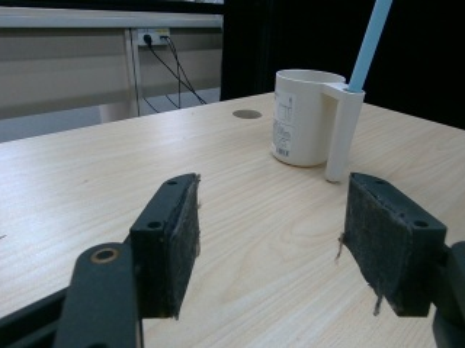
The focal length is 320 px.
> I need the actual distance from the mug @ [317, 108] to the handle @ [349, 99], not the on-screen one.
4.1 cm
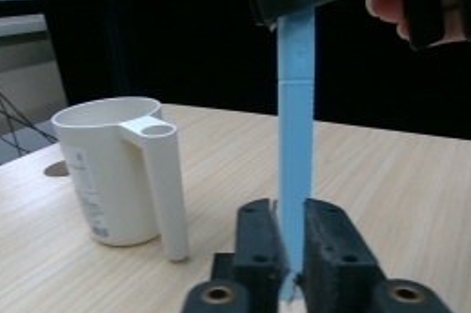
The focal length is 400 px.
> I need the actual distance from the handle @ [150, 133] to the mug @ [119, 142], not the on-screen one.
2.8 cm
